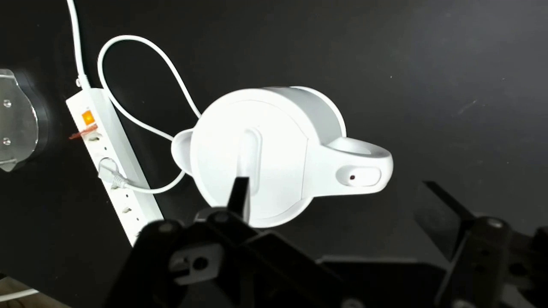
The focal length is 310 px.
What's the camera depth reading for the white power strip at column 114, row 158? 49.3 cm.
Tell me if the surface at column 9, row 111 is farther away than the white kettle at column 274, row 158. Yes.
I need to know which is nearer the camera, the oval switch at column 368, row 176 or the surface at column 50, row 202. The oval switch at column 368, row 176.
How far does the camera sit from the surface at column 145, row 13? 47.0 cm.
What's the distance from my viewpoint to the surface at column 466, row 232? 10.5 cm.
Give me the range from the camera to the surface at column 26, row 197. 61.6 cm.
